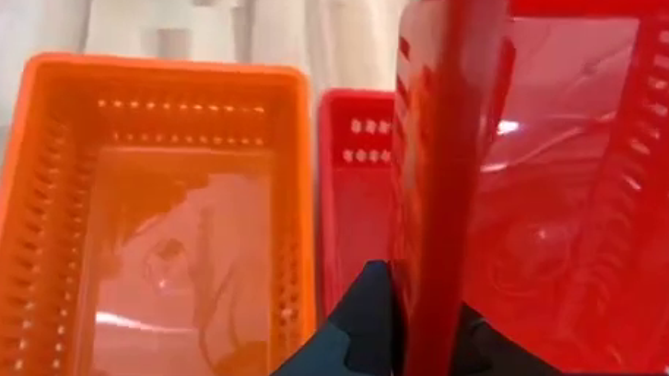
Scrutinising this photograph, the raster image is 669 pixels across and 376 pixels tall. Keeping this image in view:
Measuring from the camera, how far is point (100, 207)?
24.6 cm

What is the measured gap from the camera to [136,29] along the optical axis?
0.463 metres

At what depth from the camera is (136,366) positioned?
0.219 metres

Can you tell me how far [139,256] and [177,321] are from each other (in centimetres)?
3.8

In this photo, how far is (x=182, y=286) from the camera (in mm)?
237

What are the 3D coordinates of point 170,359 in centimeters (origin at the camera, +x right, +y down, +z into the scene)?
(-7.7, 8.1, 22.2)

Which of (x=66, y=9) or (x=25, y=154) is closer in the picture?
(x=25, y=154)

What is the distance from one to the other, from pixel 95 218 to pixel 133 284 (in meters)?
0.041

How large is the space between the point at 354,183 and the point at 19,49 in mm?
365

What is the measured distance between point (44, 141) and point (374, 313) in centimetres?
20.2

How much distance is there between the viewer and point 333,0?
0.511 m

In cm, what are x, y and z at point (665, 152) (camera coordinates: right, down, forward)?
(12.6, -1.3, 17.6)

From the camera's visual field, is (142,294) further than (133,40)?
No

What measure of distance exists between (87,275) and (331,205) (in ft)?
0.414

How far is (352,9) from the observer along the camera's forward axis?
511 mm

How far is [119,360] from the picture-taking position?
0.219 m

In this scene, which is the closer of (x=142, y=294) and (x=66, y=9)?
(x=142, y=294)

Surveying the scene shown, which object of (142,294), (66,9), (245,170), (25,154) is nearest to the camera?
(25,154)

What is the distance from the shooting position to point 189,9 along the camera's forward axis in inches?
18.91

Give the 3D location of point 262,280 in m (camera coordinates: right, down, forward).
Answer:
(-0.037, 0.047, 0.243)

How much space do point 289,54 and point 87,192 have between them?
28.5cm

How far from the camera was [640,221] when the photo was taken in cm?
18.5

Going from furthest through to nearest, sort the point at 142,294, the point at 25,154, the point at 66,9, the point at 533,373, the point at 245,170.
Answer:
the point at 66,9 → the point at 245,170 → the point at 142,294 → the point at 25,154 → the point at 533,373
